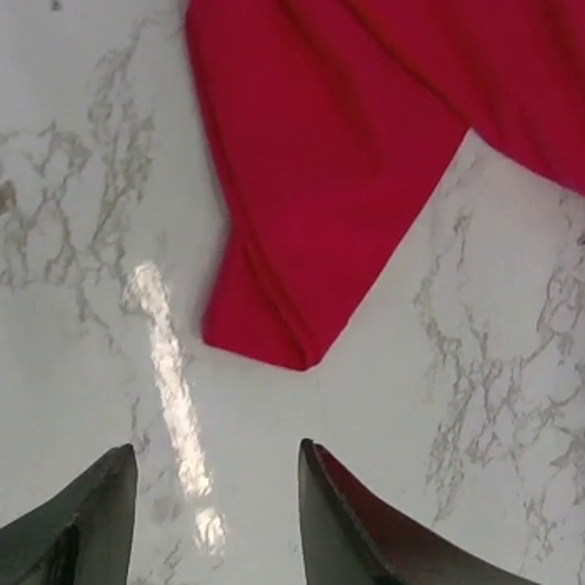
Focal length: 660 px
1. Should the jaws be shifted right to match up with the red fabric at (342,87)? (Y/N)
Y
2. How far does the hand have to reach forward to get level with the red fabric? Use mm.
170 mm
